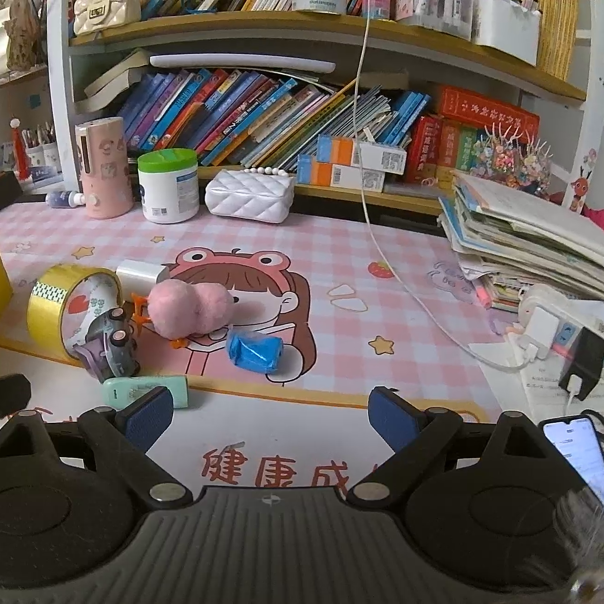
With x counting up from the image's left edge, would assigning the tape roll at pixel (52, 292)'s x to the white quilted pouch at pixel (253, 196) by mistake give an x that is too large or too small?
too small
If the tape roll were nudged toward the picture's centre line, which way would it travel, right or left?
right
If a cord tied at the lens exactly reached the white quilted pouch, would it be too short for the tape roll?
no
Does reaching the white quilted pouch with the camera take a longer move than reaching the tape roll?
yes
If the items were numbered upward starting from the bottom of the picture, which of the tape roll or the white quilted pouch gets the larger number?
the white quilted pouch
